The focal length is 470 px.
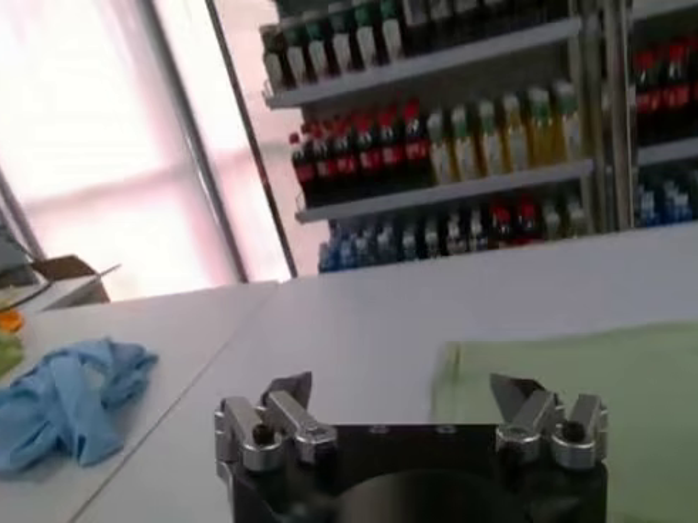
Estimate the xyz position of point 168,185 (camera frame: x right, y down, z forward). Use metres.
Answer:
(-0.880, -0.371, 2.343)

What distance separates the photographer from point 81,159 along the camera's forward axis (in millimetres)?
2421

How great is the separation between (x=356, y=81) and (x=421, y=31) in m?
0.22

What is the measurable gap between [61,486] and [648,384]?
0.55 m

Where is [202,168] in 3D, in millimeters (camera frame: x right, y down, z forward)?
(-679, -433, 2228)

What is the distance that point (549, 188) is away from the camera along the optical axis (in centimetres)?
148.8

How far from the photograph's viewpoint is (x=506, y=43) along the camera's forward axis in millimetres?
1186

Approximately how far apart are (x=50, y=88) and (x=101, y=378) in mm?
2284

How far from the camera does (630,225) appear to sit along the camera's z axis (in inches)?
47.03

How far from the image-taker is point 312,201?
1519mm

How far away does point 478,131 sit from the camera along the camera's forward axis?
4.360 feet

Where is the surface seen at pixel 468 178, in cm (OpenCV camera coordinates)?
(35.0, -24.2, 135.7)

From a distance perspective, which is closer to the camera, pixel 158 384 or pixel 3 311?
pixel 158 384

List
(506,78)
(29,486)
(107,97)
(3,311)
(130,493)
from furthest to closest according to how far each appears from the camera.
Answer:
(107,97), (506,78), (3,311), (29,486), (130,493)

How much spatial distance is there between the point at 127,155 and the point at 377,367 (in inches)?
87.87

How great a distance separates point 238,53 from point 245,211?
70.6cm

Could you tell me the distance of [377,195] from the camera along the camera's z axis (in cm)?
142.1

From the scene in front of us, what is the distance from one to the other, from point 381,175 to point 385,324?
2.993 feet

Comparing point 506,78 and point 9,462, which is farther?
point 506,78

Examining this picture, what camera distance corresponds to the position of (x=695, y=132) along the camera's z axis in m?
1.17

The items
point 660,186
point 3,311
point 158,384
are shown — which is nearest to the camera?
point 158,384

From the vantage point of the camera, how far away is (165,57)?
2074 millimetres

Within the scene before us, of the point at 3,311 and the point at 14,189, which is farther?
the point at 14,189
